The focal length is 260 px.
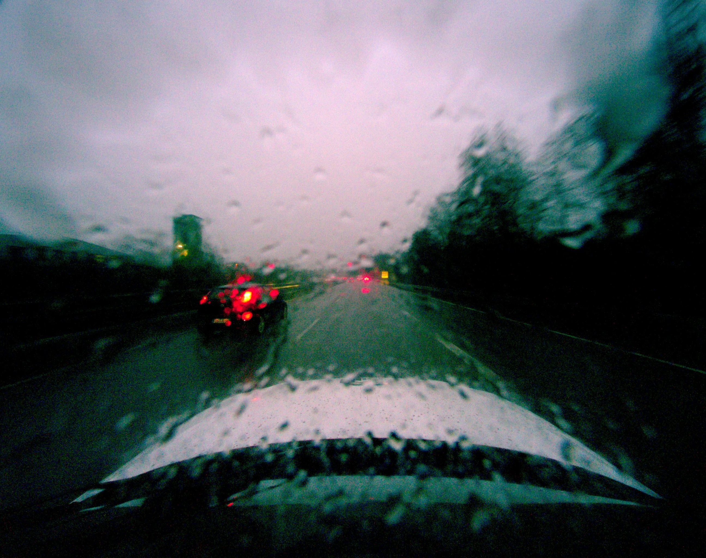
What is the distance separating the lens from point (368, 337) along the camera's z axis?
22.7ft

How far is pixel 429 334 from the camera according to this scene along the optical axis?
23.8 ft

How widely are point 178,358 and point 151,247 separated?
2622cm

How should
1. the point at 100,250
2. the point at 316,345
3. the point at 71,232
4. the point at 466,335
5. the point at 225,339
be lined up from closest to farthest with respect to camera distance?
the point at 225,339 < the point at 316,345 < the point at 466,335 < the point at 71,232 < the point at 100,250

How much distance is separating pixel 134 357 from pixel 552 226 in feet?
75.6

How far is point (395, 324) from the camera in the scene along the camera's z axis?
28.9ft

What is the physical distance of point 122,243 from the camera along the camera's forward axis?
978 inches

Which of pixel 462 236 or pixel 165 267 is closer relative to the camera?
pixel 462 236

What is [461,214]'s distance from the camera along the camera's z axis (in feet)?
67.1

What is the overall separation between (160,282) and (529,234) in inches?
1308

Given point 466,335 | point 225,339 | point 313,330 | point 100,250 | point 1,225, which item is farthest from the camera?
point 100,250

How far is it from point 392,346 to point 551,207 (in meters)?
18.2

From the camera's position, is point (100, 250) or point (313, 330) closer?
point (313, 330)

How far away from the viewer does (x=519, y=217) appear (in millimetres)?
18277

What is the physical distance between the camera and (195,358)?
534 cm

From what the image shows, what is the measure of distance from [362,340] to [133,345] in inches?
186

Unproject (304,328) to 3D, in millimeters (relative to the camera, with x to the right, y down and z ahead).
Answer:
(-1642, 1571, 8154)

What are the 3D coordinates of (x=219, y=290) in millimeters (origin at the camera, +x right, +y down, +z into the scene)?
(-3057, 278, 5827)

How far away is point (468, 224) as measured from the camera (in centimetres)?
2274

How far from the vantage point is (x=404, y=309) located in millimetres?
12821

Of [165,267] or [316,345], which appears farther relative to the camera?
[165,267]

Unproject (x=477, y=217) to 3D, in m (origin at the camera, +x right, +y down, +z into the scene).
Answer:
(8.37, -4.12, 18.46)

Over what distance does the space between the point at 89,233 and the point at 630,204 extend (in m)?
31.7
